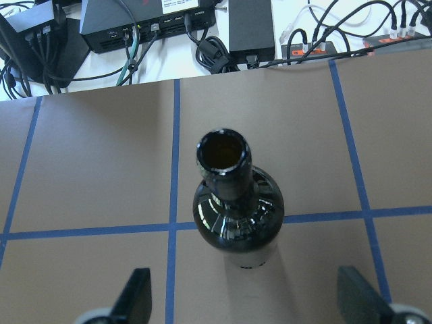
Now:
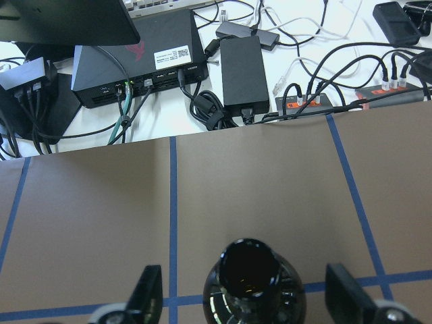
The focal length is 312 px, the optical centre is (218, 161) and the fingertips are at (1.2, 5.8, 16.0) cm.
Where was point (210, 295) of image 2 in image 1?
[198, 204]
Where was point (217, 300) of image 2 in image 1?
[205, 206]
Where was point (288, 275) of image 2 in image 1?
[271, 189]
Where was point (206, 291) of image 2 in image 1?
[195, 202]
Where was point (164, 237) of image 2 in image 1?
[166, 171]
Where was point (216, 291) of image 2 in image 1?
[203, 199]
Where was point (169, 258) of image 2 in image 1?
[170, 189]
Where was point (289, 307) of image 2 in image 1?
[267, 214]
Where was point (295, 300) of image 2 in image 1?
[274, 210]
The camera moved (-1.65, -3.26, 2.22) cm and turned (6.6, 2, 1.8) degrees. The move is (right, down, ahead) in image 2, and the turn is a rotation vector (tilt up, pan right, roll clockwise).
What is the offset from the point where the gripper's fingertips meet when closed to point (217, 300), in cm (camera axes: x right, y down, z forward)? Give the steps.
In image 1: (205, 206)
Lens distortion: small
Without the rotation = (205, 206) rotated by (-6.6, -2, -1.8) degrees = (196, 244)
Shift in y = 244 - 300 = -56 px
Pixels from centre = 244 - 161 = 83 px
Depth = (focal length * move down - pixels from centre * move ahead) / shift = (312 * (-3.26) - 83 * 2.22) / (-56) = (-1017.12 - 184.26) / (-56) = -1201.38 / (-56) = 21.5 cm
Right of the camera = (x - centre x) * depth / focal length = (217 - 218) * 21.5 / 312 = -0.1 cm
Down from the camera = (y - centre y) * depth / focal length = (300 - 161) * 21.5 / 312 = 9.6 cm
Offset = (right, down, depth) - fingertips = (-0.1, 9.6, 21.5) - (1.2, 5.8, 16.0) = (-1.3, 3.8, 5.5) cm
If I closed now, would that point be between the fingertips? no
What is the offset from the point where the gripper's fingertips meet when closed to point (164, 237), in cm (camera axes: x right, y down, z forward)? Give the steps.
In image 1: (166, 171)
Lens distortion: small
Without the rotation = (166, 171) rotated by (-6.6, -2, -1.8) degrees = (155, 209)
Shift in y = 209 - 237 = -28 px
Pixels from centre = 209 - 161 = 48 px
Depth = (focal length * move down - pixels from centre * move ahead) / shift = (312 * (-3.26) - 48 * 2.22) / (-28) = (-1017.12 - 106.56) / (-28) = -1123.68 / (-28) = 40.1 cm
Right of the camera = (x - centre x) * depth / focal length = (164 - 218) * 40.1 / 312 = -6.9 cm
Down from the camera = (y - centre y) * depth / focal length = (237 - 161) * 40.1 / 312 = 9.8 cm
Offset = (right, down, depth) - fingertips = (-6.9, 9.8, 40.1) - (1.2, 5.8, 16.0) = (-8.1, 4.0, 24.1) cm
If I closed now, would that point be between the fingertips? no
